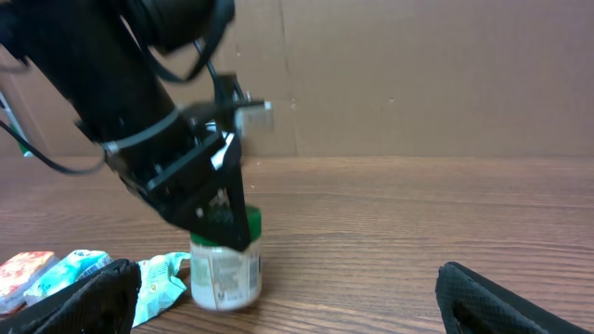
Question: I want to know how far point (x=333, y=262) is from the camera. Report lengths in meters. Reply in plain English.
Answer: About 0.359 m.

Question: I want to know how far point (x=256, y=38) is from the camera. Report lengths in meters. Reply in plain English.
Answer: About 0.579 m.

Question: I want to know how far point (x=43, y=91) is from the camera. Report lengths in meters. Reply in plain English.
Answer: About 0.814 m.

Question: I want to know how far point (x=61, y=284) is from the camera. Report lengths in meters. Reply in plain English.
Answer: About 0.326 m.

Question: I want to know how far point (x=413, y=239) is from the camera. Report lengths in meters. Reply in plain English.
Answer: About 0.380 m.

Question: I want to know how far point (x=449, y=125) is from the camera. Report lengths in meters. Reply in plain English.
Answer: About 0.560 m.

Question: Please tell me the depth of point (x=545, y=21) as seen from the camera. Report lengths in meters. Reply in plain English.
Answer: 0.460 m from the camera.

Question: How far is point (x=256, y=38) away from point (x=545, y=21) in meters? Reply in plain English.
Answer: Just about 0.475 m.

